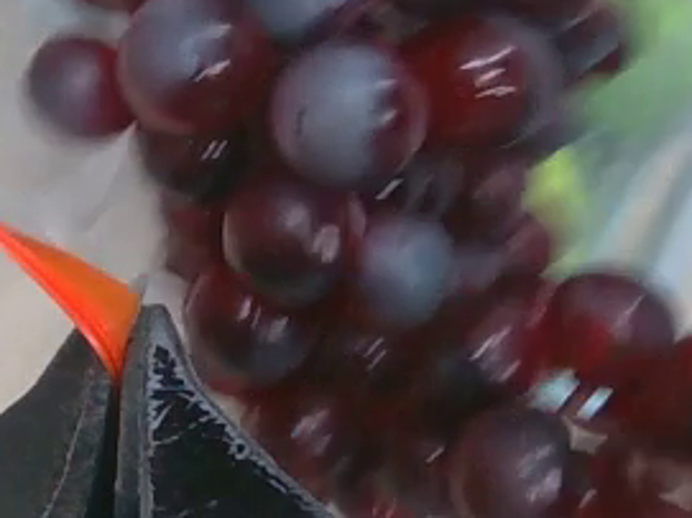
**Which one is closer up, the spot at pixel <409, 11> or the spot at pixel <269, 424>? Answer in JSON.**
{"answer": "spot at pixel <409, 11>"}

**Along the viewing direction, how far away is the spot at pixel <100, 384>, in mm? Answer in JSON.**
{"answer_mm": 113}

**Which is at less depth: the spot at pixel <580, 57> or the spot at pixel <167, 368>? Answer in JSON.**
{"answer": "spot at pixel <167, 368>"}

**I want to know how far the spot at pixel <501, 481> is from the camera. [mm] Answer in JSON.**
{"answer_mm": 145}

